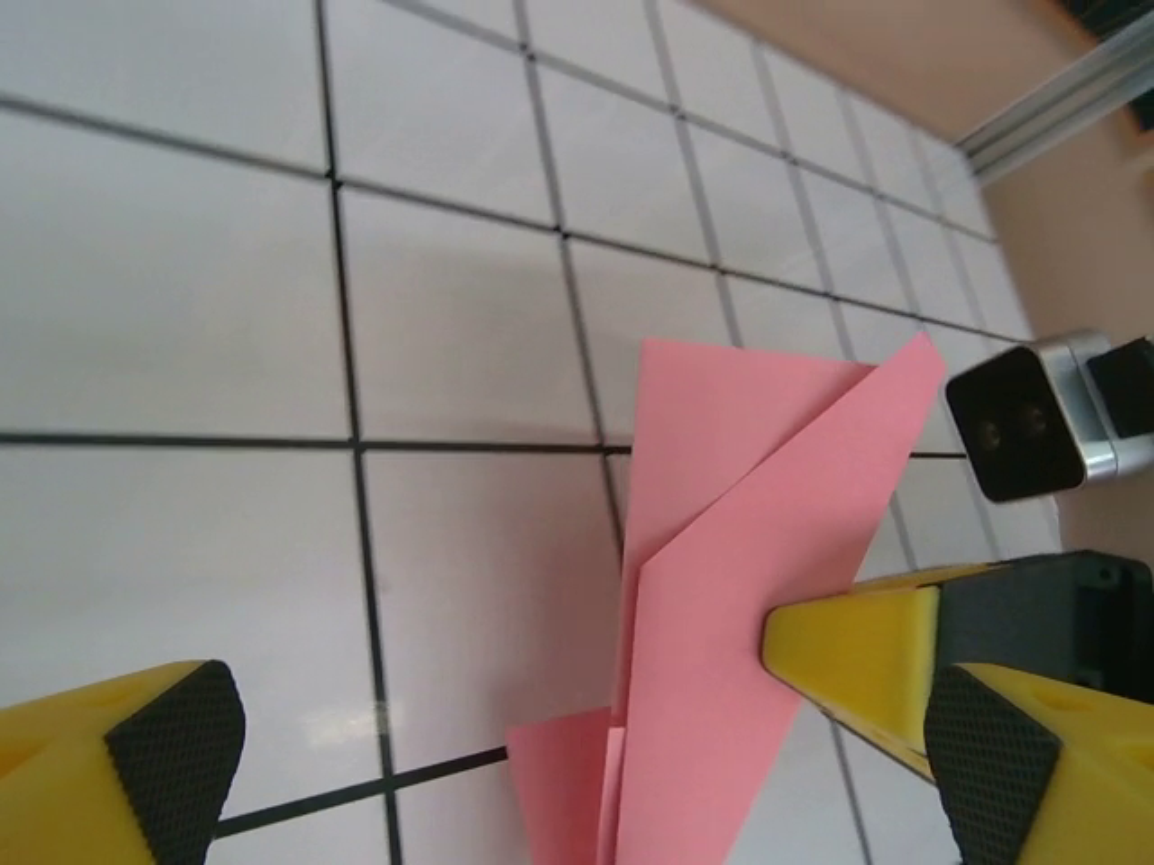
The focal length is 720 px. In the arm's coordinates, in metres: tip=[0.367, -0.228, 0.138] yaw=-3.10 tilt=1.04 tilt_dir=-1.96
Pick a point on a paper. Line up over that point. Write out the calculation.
Paper: at (770, 455)
Where the gripper would land: (297, 730)
Gap right in the image ≈ 0.077 m
Gap up in the image ≈ 0.064 m
Image right, in the arm's axes = (cos(yaw), sin(yaw)) = (cos(-3.10), sin(-3.10)) = (-0.999, -0.042)
Image up, in the arm's axes = (-sin(yaw), cos(yaw)) = (0.042, -0.999)
Move = gap right × image right + gap up × image up = 0.077 × (-0.999, -0.042) + 0.064 × (0.042, -0.999) = (-0.074, -0.067) m
Goal = tip + move = (0.367, -0.228) + (-0.074, -0.067) = (0.293, -0.295) m
Distance to move = √((-0.074)² + (-0.067)²) = 0.100 m
Lined up already (within 0.02 m)? 0.100 ≥ 0.02, so no
